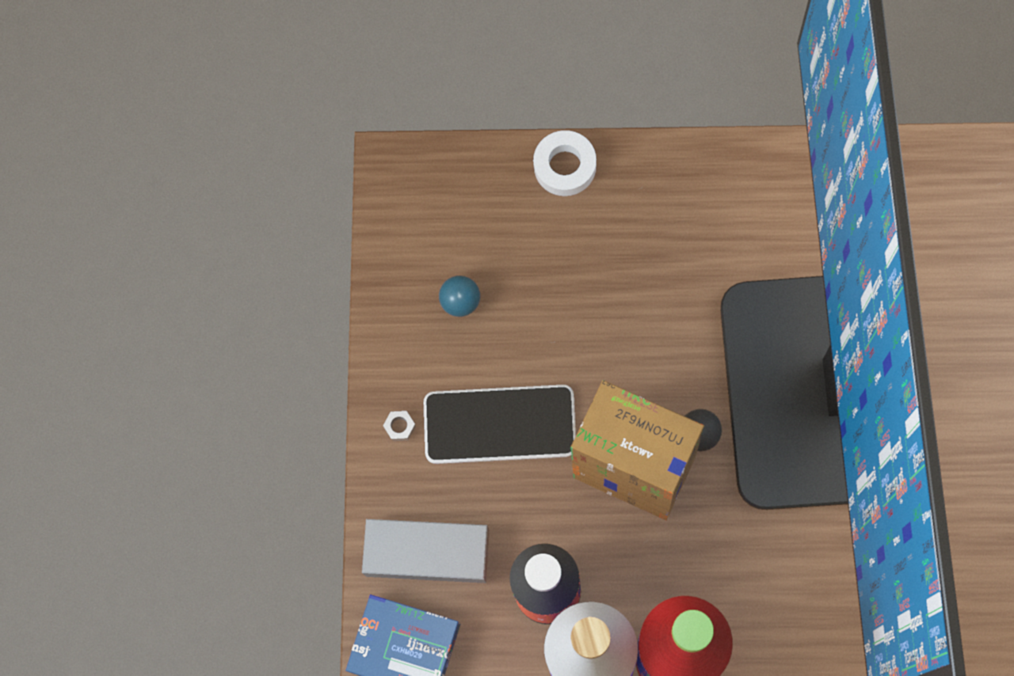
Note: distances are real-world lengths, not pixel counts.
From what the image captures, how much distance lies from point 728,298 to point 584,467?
23.6 centimetres

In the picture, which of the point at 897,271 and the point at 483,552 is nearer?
the point at 897,271

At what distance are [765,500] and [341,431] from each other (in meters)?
1.024

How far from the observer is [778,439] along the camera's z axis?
1.678 m

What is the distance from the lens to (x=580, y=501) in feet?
5.521

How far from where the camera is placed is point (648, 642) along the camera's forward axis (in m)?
1.449

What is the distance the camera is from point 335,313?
102.89 inches

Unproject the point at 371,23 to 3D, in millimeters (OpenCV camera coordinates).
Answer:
(-206, -477, 2722)

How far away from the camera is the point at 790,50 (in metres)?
2.678

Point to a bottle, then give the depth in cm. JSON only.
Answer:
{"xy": [684, 639], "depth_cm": 135.0}

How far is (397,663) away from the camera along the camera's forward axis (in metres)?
1.625

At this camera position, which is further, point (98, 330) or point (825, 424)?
point (98, 330)

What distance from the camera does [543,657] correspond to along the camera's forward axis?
1.649 metres

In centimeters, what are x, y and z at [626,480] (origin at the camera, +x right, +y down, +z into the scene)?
(10.4, 12.4, 156.4)

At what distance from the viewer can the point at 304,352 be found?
260.2 centimetres

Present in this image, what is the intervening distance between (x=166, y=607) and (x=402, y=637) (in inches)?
38.38

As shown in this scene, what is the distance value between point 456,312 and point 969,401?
1.605 ft

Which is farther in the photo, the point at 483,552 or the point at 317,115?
the point at 317,115
